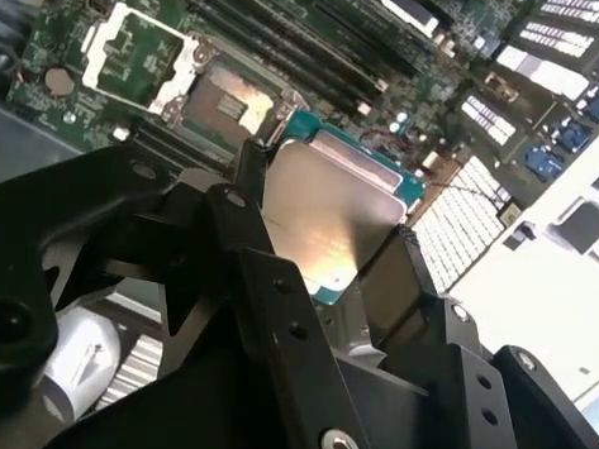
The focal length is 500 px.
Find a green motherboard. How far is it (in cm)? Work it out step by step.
Location: (189, 30)
Edge pixels: (28, 44), (499, 44)
Apparent size = 499 - 28 = 471 px
True size ≈ 33.9 cm
Depth = focal length * true size / apparent size = 500 * 33.9 / 471 = 36.0 cm
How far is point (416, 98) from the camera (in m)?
0.381
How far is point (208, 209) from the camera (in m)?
0.103
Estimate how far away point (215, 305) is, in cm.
8.8
